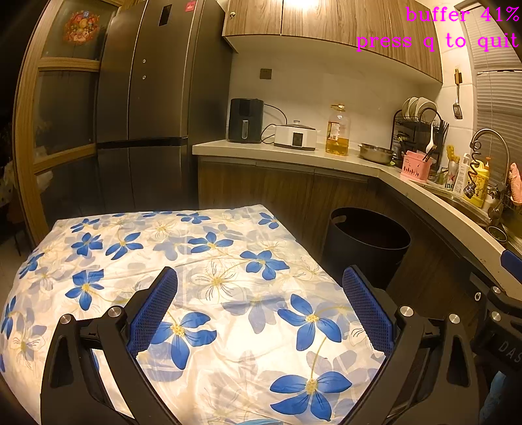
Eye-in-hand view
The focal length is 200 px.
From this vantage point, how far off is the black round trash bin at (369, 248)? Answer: 14.1 inches
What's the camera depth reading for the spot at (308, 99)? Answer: 50.5 inches
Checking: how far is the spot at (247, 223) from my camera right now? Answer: 23.1 inches
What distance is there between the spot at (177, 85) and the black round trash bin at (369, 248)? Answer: 38.7 inches
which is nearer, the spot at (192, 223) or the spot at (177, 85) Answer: The spot at (192, 223)
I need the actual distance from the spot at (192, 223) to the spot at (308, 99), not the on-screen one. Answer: 50.0 inches
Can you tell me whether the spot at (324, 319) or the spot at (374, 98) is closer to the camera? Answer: The spot at (324, 319)
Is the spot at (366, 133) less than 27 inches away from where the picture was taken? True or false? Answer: False
